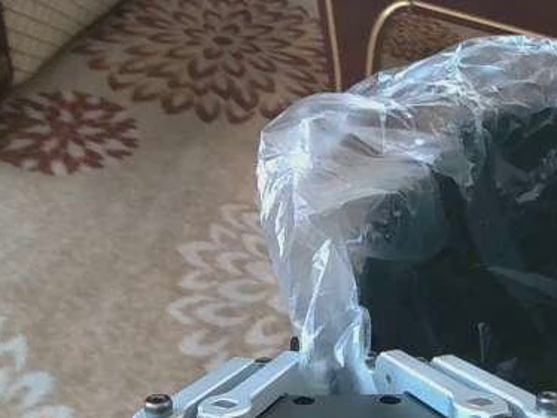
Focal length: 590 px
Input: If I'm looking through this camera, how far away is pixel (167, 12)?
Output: 49.8 in.
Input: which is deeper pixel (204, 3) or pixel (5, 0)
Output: Pixel (204, 3).
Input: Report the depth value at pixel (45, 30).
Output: 36.5 in.
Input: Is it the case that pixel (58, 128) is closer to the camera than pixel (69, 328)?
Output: No.
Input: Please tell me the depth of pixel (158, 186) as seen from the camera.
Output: 33.6 in.
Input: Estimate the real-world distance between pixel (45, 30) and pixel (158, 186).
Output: 12.6 in.
